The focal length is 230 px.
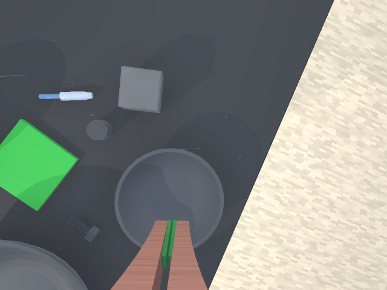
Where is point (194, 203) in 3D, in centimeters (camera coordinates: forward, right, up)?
(21.5, 0.1, -5.5)

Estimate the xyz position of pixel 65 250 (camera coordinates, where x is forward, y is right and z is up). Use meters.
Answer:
(0.212, -0.117, -0.096)

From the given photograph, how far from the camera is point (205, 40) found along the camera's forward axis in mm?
210

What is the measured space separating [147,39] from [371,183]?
133.0 centimetres

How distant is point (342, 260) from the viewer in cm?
114.9

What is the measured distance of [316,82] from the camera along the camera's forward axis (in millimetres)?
1069

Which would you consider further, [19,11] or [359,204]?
[359,204]

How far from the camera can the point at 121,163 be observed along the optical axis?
0.211 meters

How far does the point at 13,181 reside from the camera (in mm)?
199

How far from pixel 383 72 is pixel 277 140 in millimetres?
600

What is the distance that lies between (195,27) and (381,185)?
1.339 meters

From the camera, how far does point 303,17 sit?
0.709ft

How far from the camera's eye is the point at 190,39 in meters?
0.209

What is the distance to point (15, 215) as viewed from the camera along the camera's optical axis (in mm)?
206

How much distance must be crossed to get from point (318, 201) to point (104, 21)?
1.198 meters

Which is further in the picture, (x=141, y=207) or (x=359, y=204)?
(x=359, y=204)

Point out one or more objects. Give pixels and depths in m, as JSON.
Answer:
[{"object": "cube", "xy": [140, 89], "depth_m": 0.178}, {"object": "plug", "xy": [68, 96], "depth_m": 0.196}, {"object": "cap", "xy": [99, 130], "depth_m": 0.192}, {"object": "bowl", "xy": [169, 195], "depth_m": 0.213}, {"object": "tile", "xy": [33, 164], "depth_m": 0.200}]

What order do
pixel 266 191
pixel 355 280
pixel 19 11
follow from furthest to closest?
1. pixel 355 280
2. pixel 266 191
3. pixel 19 11
